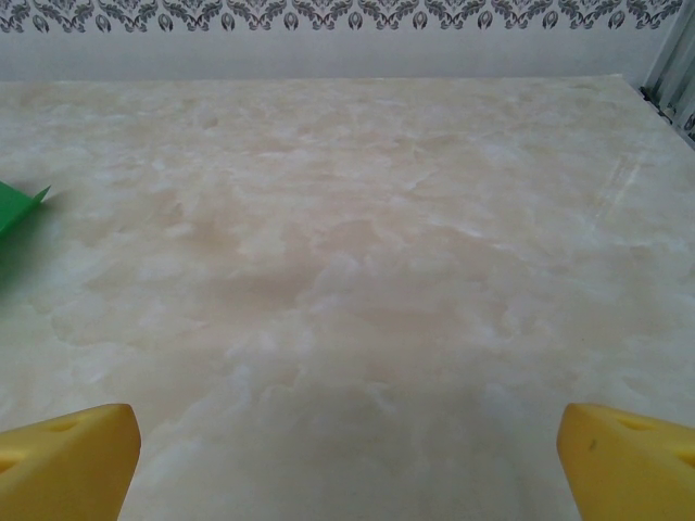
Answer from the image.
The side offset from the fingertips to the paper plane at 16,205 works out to 20 cm to the left.
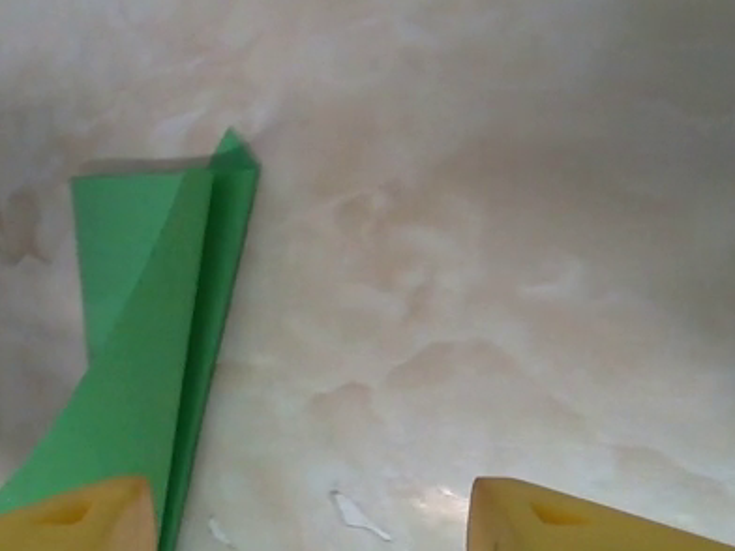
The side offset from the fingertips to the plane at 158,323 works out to 4 cm to the left.
